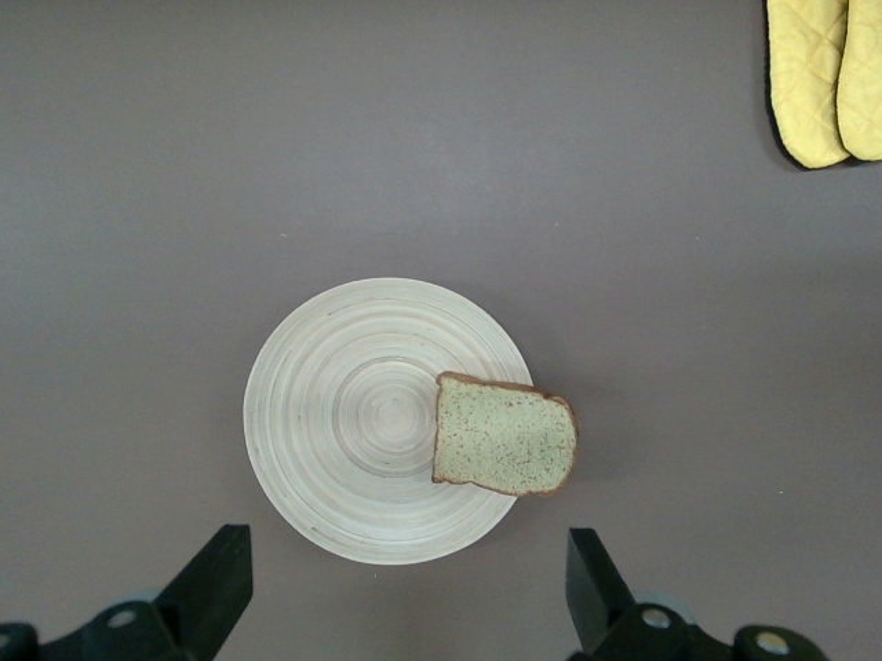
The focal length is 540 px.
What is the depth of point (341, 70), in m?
0.53
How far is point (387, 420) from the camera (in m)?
0.57
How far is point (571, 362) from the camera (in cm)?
56.2
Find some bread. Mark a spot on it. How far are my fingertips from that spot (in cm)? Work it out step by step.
Where the fingertips would meet: pixel (411, 538), depth ≈ 16.4 cm
Bread: pixel (506, 434), depth ≈ 52.2 cm
Ahead = object depth − fingertip depth = 52.2 − 16.4 = 35.8 cm
Right of the fingertips ≈ 7.0 cm
Down from the fingertips ≈ 3.3 cm
Total distance = √(ahead² + right² + down²) = √(35.8² + 7.0² + 3.3²) = 36.6 cm
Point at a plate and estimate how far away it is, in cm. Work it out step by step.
Location: (341, 391)
Edge pixels: (363, 561), (403, 280)
Size in the image = √((403 − 363)² + (561 − 280)²) = 284 px
Real size ≈ 29.7 cm
Distance = focal length × real size ÷ size in the image = 540 × 29.7 ÷ 284 = 56.5 cm
